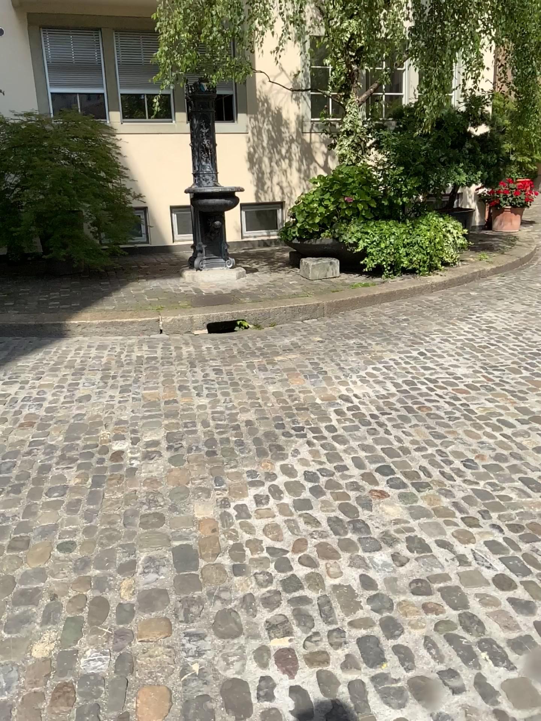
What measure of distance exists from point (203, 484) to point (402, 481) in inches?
34.4

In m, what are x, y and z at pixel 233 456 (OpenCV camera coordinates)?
(-0.18, 0.47, 2.89)

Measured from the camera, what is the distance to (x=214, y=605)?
189cm

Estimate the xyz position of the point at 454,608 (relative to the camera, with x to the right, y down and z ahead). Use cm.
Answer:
(57, 78, 187)

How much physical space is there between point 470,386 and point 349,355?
1039 millimetres

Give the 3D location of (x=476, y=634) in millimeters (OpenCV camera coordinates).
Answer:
(603, 812, 1766)

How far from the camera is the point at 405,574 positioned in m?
2.02

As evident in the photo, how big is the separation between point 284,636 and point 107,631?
53 centimetres

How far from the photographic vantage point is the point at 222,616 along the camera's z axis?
1.84 m

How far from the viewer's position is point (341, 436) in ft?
10.1

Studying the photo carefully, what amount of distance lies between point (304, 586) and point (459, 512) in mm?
759

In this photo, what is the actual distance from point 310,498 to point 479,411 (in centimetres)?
134

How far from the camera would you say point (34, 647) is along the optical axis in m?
1.73

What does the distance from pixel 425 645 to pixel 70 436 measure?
2.09m

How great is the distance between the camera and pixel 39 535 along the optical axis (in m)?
2.27

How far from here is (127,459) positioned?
286 centimetres

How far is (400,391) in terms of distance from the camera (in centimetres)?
369

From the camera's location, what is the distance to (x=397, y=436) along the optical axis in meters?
3.04

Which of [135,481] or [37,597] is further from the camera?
[135,481]

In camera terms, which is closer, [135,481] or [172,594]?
[172,594]
